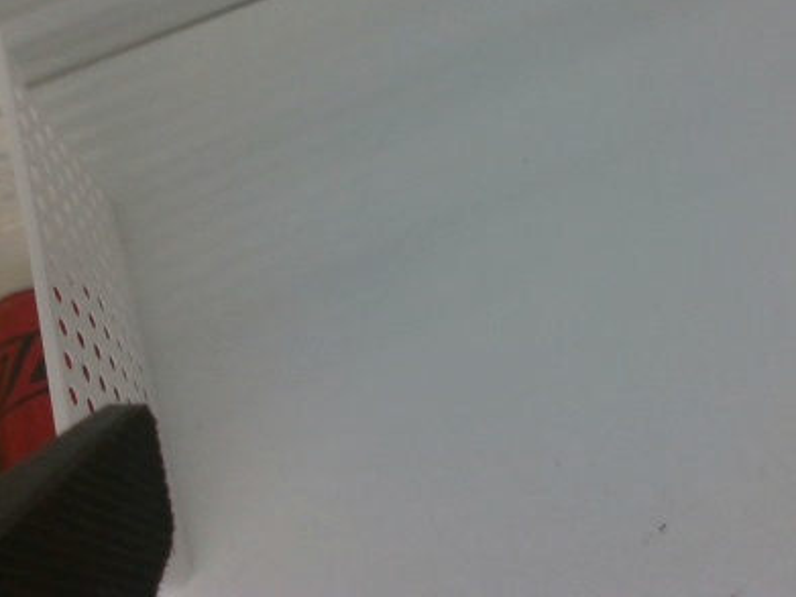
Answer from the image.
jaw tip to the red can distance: 370 mm
